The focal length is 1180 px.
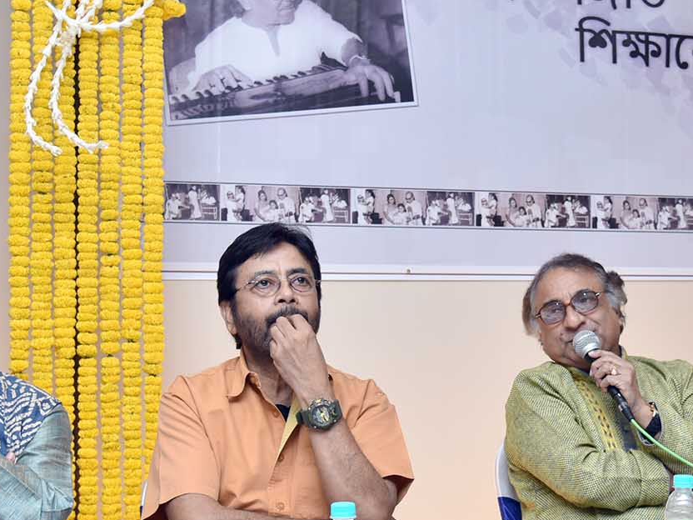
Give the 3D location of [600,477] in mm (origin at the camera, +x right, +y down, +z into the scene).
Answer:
(540, 463, 2458)

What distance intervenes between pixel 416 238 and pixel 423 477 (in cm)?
82

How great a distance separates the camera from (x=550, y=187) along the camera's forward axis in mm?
4020

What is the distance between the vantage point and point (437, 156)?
3.95 meters

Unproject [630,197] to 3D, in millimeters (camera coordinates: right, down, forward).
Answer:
(998, -223, 4074)

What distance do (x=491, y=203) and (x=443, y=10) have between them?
0.67 meters

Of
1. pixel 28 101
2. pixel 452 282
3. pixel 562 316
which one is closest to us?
pixel 562 316

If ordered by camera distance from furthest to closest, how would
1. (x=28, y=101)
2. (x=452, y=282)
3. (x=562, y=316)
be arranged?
(x=452, y=282) → (x=28, y=101) → (x=562, y=316)

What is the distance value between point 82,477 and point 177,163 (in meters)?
1.00

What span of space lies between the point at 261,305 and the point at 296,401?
0.23m

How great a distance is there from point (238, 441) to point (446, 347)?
1493mm

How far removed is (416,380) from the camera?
403cm

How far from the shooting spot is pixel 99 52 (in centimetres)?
348

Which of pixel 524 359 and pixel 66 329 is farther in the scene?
pixel 524 359

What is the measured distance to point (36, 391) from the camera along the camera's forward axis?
266cm

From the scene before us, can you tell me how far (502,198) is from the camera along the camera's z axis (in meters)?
3.98

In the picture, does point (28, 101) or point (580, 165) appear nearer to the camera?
point (28, 101)

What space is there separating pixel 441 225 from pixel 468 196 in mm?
140

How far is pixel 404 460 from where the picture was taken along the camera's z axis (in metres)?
2.72

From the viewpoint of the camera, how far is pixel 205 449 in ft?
8.56

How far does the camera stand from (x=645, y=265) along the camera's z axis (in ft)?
13.3

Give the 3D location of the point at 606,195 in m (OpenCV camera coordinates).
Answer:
(0.91, -0.23, 4.06)

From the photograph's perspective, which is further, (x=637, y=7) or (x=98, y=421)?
(x=637, y=7)
